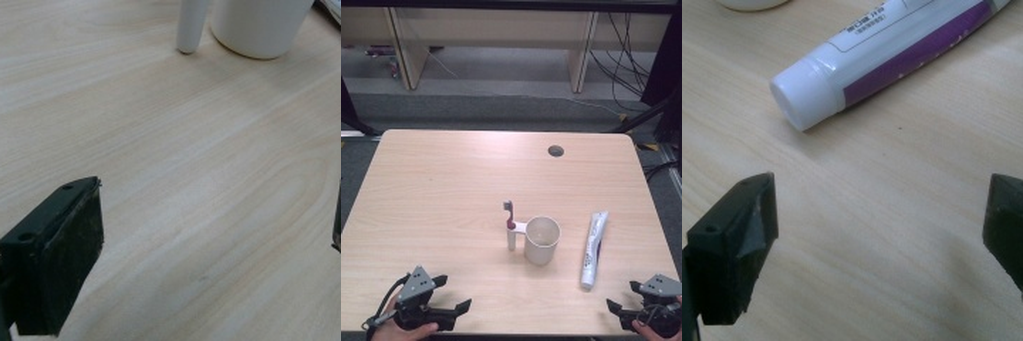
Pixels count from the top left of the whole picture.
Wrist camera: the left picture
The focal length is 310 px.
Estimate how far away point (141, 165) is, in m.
0.160
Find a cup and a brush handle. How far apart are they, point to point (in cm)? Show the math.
Cup: pixel (259, 24), depth ≈ 21.9 cm
Brush handle: pixel (191, 24), depth ≈ 20.7 cm
Gap in the image plane ≈ 4.9 cm
Depth gap = 21.9 - 20.7 = 1.2 cm
Distance = √(gap in the image plane² + depth gap²) = √(4.9² + 1.2²) = 5.0 cm
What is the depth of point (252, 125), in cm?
19.7
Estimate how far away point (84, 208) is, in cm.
8.2
